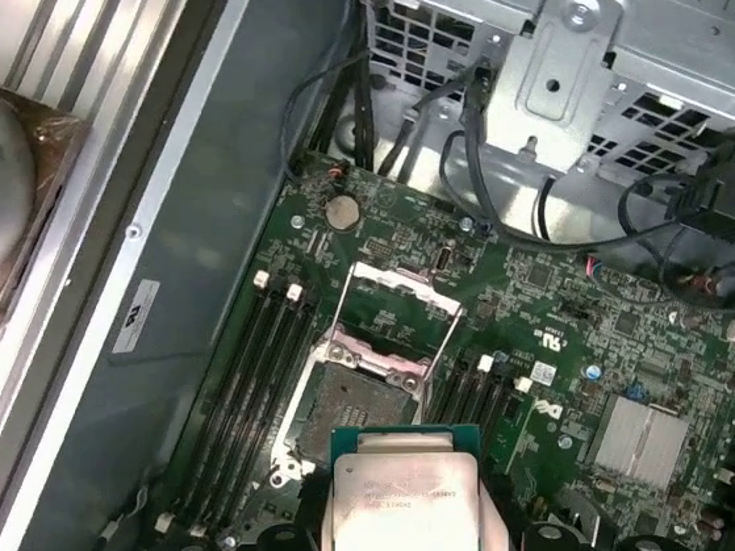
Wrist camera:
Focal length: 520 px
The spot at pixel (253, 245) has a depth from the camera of 31 cm.
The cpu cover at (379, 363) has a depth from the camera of 30 cm.
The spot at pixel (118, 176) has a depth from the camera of 17 cm.
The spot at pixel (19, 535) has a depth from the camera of 16 cm.
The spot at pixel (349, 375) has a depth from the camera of 30 cm.
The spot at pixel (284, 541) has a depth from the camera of 11 cm.
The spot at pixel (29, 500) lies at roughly 16 cm from the camera.
